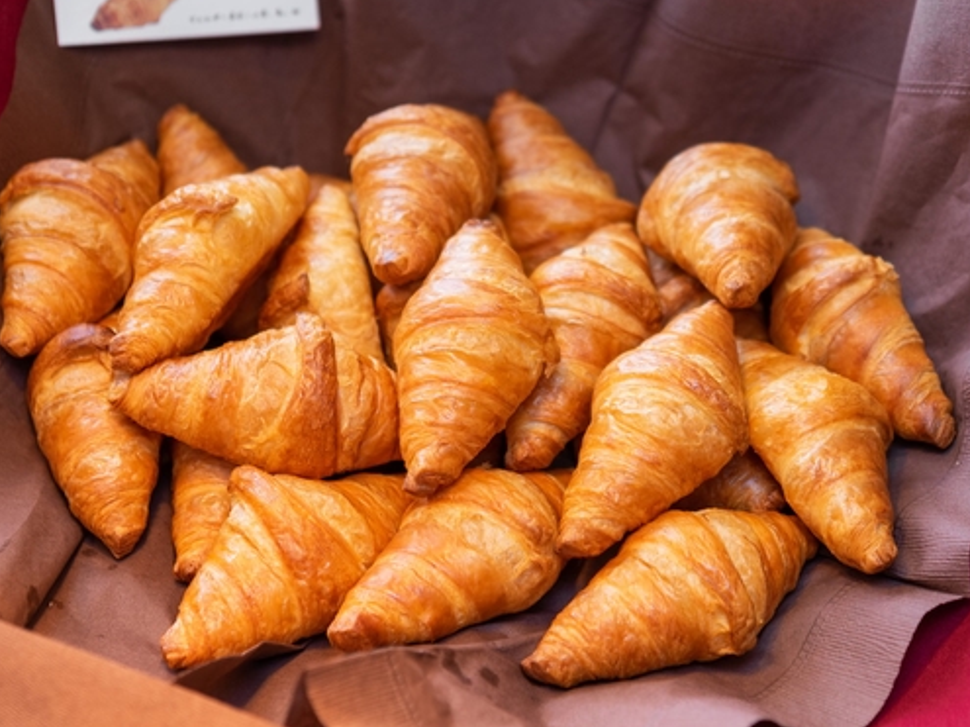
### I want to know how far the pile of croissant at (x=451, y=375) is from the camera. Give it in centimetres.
Looks like 61.9 cm.

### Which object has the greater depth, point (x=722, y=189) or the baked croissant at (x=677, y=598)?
Point (x=722, y=189) sits farther back.

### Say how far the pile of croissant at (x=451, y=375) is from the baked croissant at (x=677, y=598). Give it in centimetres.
~10.9 cm

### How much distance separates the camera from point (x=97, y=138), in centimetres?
The camera is 74.9 cm from point (x=97, y=138).

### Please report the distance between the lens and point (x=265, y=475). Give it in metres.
About 0.610 m.

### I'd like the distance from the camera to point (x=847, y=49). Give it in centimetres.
Somewhere near 73.0 cm.

